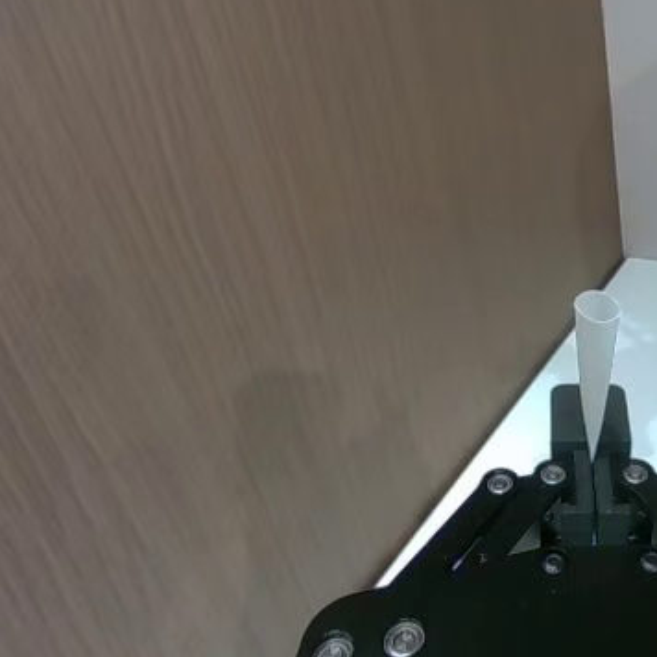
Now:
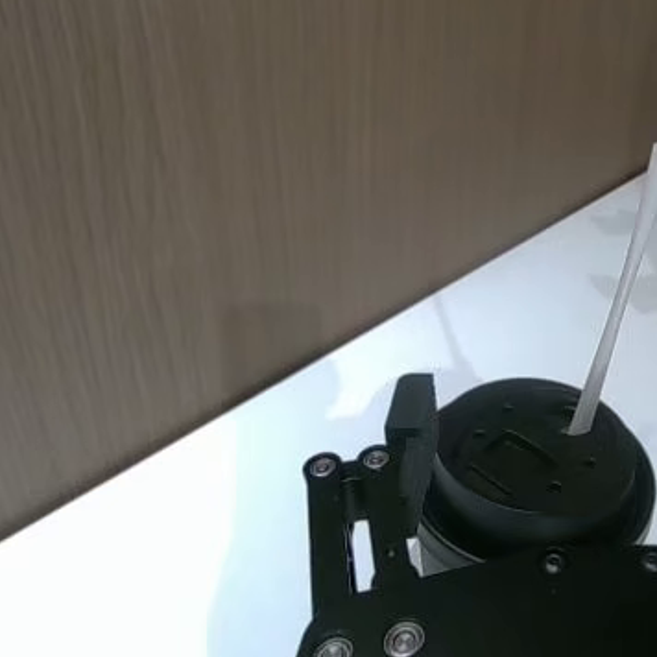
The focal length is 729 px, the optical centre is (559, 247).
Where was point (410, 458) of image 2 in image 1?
on the gripper
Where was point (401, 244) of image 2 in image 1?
[393, 475]
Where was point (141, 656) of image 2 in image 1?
out of view
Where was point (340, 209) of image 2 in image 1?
[325, 480]
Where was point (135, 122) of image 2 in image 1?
[105, 523]
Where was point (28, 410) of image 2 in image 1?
out of view
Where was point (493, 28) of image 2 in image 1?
[428, 244]
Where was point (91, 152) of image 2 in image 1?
[69, 574]
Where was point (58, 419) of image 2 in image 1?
out of view
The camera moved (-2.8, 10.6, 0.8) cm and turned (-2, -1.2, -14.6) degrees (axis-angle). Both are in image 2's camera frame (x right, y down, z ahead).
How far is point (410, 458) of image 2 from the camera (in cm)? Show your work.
Same point in image 1: it moves with the camera, so can't triangulate
Depth: about 16.3 cm
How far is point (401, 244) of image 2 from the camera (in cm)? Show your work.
Same point in image 1: (393, 475)
Lens distortion: small
Without the rotation = (393, 475) rotated by (2, 1.2, 14.6) degrees = (362, 400)
Parallax in y = 400 - 244 = 156 px
Pixels from centre = 400 - 247 = 153 px
Depth = (focal length * move down - pixels from centre * move ahead) / parallax = (729 * 10.6 - 153 * 0.8) / 156 = (7727.4 - 122.4) / 156 = 7605 / 156 = 48.8 cm
